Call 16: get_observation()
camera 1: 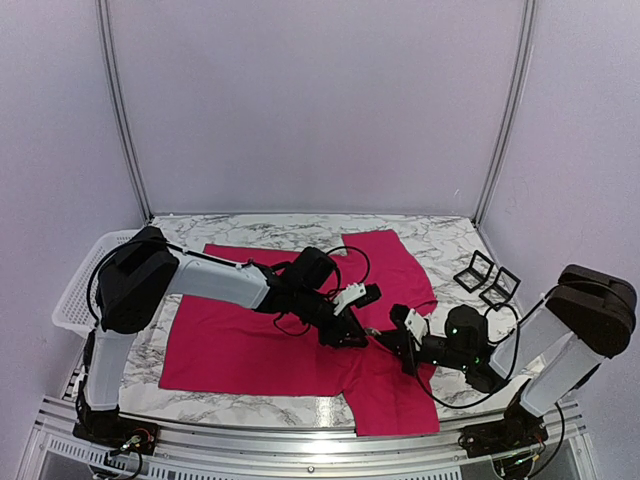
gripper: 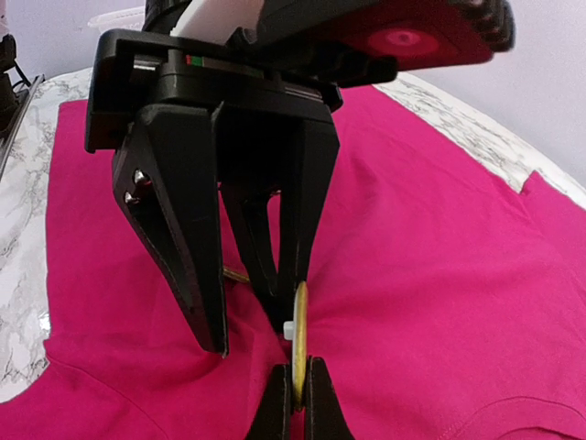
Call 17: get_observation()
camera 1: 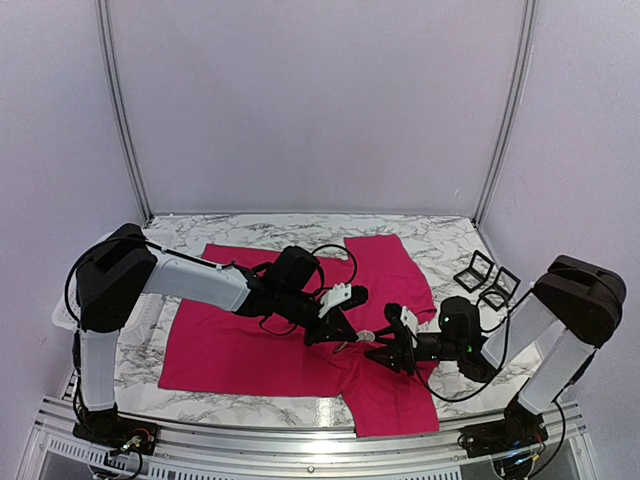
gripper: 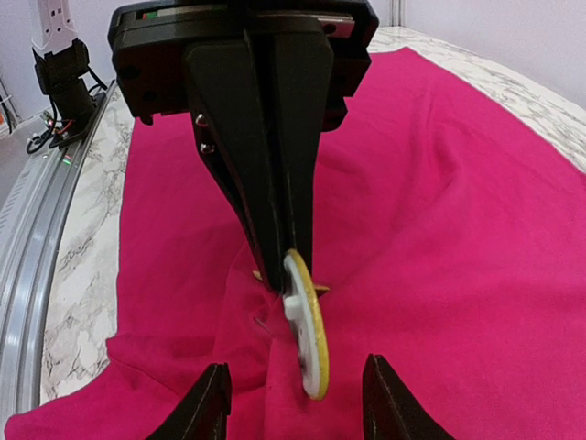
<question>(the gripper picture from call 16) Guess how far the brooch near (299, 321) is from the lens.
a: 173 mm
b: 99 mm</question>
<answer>b</answer>
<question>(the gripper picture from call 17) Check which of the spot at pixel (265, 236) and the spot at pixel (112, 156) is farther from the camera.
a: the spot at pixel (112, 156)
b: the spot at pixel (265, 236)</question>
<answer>a</answer>
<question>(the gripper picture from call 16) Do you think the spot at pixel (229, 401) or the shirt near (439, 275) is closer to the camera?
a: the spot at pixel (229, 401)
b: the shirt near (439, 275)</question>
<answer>a</answer>
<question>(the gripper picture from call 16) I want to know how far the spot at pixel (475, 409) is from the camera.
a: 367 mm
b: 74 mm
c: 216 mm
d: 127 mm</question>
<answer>d</answer>
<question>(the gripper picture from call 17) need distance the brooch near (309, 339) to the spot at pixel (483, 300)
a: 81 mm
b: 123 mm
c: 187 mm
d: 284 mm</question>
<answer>b</answer>
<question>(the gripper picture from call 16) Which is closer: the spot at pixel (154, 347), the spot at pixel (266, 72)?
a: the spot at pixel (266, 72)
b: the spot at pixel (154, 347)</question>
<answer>a</answer>
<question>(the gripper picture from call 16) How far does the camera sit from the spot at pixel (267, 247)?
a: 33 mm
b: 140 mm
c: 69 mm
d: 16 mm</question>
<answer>b</answer>
